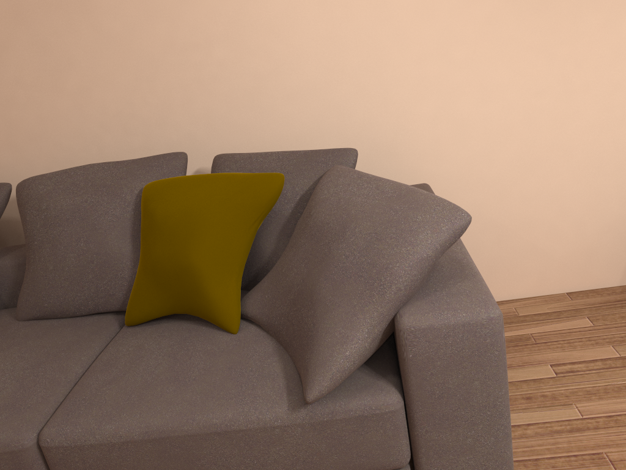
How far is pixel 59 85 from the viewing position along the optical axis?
8.55ft

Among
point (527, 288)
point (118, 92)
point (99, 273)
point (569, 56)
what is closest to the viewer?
point (99, 273)

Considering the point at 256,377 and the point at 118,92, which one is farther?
the point at 118,92

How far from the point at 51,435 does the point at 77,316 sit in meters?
0.76

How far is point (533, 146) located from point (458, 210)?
55.5 inches

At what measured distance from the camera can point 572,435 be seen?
189 cm

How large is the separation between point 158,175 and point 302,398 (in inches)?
47.0

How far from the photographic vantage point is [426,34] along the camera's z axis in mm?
2433

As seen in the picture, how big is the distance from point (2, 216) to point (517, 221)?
266cm

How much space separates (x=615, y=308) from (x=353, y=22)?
1827 mm

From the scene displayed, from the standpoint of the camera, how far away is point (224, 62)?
2526 mm

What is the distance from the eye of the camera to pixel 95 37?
252cm

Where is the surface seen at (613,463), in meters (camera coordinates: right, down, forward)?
(0.97, 0.73, 1.74)

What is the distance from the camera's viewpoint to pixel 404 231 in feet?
4.56

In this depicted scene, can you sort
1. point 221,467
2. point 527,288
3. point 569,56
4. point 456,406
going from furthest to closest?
point 527,288 → point 569,56 → point 221,467 → point 456,406

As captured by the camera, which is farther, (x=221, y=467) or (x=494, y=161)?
(x=494, y=161)

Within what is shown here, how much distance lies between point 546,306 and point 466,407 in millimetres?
1556

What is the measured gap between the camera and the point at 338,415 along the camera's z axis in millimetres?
1402

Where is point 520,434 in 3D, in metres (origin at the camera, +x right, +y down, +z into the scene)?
(0.74, 0.71, 1.93)

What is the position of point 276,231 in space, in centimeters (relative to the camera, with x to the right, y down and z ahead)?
(-13, -1, 197)

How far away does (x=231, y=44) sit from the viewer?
250cm

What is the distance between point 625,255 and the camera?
2.73 m

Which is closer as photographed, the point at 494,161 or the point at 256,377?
the point at 256,377
